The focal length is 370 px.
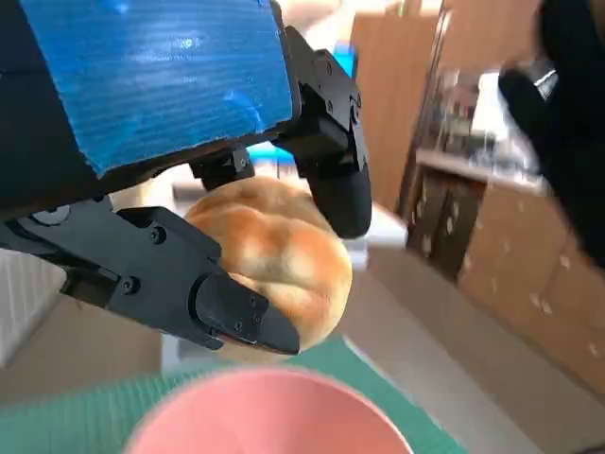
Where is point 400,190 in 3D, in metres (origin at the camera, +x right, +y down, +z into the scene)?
(0.909, -0.356, 3.408)

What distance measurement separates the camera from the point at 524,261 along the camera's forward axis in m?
2.287

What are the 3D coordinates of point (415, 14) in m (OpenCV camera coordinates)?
(1.007, -1.895, 3.244)

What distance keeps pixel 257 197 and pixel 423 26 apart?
3.681 meters

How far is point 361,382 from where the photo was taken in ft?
1.605

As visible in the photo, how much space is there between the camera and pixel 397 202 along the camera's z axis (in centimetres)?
344.3

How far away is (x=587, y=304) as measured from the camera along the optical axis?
1.934 meters

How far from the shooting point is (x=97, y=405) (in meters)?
0.382

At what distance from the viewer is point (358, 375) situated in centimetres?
50.1

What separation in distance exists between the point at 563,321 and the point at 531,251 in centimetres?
43.6

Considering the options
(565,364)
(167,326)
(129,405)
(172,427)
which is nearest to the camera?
(167,326)

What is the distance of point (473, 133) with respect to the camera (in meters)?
2.910

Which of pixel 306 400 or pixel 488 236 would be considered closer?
pixel 306 400

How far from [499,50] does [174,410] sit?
3220 millimetres

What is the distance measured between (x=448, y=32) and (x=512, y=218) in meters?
1.749

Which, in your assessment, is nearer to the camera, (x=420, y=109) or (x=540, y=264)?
(x=540, y=264)

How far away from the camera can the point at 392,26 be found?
3.370 metres

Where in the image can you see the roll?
(273, 256)

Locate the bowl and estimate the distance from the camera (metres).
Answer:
[269,416], 0.321 metres
